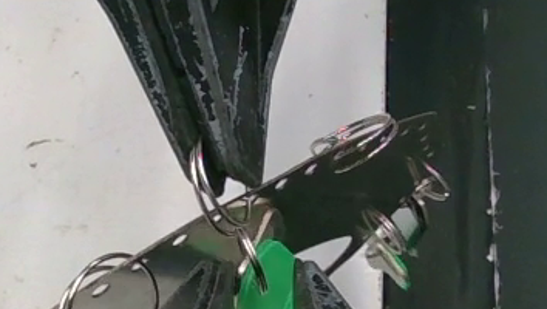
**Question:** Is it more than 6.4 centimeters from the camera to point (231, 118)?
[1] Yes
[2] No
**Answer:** 1

